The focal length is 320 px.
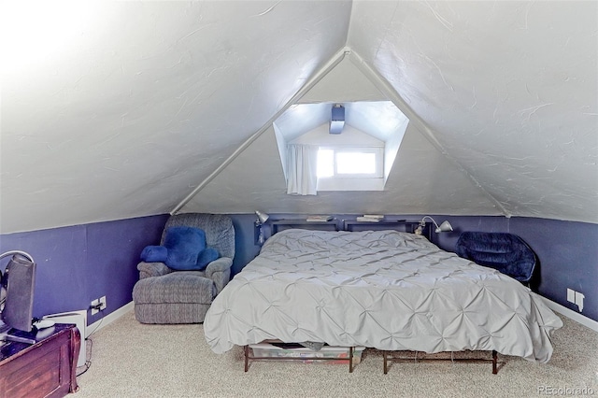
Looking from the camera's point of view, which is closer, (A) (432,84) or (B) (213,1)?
(B) (213,1)

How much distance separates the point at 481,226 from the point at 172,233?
4.01m

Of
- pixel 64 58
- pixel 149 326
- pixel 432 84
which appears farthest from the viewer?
pixel 149 326

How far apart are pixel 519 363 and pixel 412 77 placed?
2126 mm

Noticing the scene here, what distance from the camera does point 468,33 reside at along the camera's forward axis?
1.40 m

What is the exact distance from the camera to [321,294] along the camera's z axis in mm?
2107

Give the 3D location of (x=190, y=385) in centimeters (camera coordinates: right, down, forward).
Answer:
(-69, 119, 202)

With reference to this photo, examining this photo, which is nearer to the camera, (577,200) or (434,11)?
(434,11)

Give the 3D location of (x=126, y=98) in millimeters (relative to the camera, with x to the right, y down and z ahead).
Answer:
(-797, -464, 1466)

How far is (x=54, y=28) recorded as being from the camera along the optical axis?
0.94 meters

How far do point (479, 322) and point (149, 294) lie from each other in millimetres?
2706

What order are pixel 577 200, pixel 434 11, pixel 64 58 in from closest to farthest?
pixel 64 58, pixel 434 11, pixel 577 200

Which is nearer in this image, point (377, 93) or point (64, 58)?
point (64, 58)

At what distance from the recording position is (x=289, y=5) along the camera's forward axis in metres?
1.47

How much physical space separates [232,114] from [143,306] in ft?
6.51

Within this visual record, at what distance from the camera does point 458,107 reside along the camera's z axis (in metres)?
2.16

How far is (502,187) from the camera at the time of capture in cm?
324

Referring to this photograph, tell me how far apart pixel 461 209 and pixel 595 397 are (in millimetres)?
2602

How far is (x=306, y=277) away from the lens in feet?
7.47

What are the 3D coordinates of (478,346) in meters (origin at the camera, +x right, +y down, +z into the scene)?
(1.12, 0.92, 1.98)

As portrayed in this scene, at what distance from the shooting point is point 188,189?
12.1 feet

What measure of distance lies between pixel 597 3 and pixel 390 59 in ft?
3.97

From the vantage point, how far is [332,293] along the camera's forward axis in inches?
82.7
